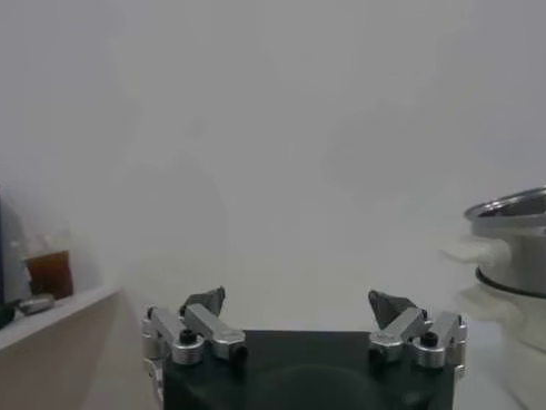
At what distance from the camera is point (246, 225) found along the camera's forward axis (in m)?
0.74

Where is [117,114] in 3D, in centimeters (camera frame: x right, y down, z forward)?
(-31.8, -18.5, 75.6)

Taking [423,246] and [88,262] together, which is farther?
[88,262]

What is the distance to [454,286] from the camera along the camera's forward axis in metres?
0.70

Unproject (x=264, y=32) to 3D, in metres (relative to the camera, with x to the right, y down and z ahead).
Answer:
(-0.017, -0.339, 0.723)

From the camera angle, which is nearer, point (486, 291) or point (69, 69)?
point (486, 291)

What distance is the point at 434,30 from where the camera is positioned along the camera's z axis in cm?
69.6

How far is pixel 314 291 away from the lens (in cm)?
73.2

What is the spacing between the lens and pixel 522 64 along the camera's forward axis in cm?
68.4

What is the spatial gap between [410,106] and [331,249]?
1.044ft

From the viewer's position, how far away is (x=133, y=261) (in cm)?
76.5

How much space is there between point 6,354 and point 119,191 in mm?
435

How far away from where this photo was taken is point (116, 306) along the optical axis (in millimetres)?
773

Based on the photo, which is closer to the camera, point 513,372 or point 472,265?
point 513,372

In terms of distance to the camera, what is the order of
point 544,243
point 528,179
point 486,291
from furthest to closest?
point 528,179, point 486,291, point 544,243

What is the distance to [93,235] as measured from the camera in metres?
0.77

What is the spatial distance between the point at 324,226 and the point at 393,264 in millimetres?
155

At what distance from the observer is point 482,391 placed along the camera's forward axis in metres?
0.44

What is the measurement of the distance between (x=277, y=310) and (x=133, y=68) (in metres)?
0.57

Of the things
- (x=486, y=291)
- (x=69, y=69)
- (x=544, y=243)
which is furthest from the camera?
(x=69, y=69)

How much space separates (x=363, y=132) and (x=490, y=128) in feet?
0.81

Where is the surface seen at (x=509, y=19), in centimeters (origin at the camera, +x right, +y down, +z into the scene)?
(45.6, -35.6, 68.4)

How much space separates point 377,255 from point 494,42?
46.8 cm
